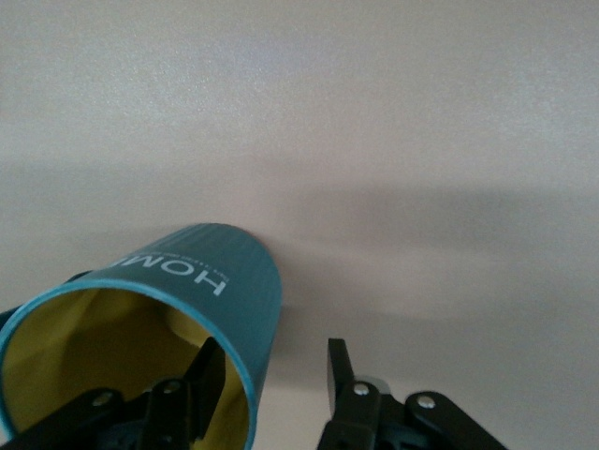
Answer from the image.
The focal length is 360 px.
depth to the cup located at [211, 268]: 0.136 m.
lens-to-surface at [302, 427] distance: 0.219 m.
camera range to the surface at [363, 352]: 0.206 m.
camera proximity the surface at [142, 233] vs the surface at [192, 310]: The surface at [192, 310].
distance from the surface at [302, 427] to the cup located at [211, 268]: 0.139 m.
the surface at [537, 348] distance from viewpoint: 0.198 m.
camera range to the surface at [392, 104]: 0.177 m.
